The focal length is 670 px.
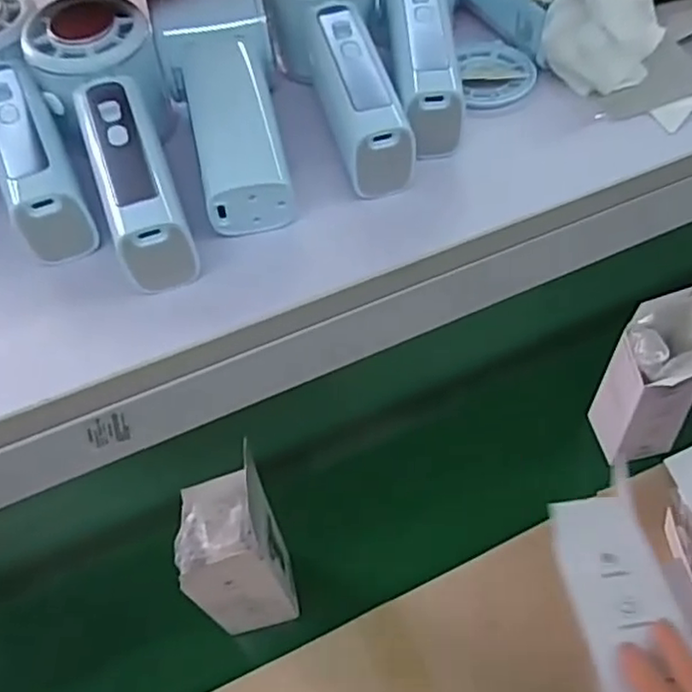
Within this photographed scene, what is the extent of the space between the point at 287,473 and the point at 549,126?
0.520 m

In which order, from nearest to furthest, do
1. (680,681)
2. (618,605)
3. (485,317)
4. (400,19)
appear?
1. (400,19)
2. (680,681)
3. (618,605)
4. (485,317)

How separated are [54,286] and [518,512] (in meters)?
0.553

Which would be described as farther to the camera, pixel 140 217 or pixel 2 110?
pixel 2 110

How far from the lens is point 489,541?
0.716 m

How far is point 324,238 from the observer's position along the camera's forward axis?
33.5cm

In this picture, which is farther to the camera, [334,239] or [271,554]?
[271,554]

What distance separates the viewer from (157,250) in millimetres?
287

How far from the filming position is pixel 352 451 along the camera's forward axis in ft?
2.575

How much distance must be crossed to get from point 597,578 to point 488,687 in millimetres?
238

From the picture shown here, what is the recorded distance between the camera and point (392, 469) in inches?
30.45

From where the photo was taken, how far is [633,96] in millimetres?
367

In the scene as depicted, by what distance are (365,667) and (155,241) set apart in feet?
1.783

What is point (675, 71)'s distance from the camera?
1.224ft

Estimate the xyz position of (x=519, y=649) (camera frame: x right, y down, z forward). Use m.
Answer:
(0.174, 0.306, 0.645)

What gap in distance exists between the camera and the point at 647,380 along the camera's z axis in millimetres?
619

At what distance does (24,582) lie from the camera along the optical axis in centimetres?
81.8

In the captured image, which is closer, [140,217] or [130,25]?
[140,217]

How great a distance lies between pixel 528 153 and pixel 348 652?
0.531 meters

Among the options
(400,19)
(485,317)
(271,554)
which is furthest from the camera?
(485,317)

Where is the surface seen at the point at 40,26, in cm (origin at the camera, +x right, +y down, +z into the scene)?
(-14.2, -14.8, 33.6)

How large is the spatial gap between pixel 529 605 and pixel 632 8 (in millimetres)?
531

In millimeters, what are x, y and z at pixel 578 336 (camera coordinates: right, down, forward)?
(278, -10, 794)
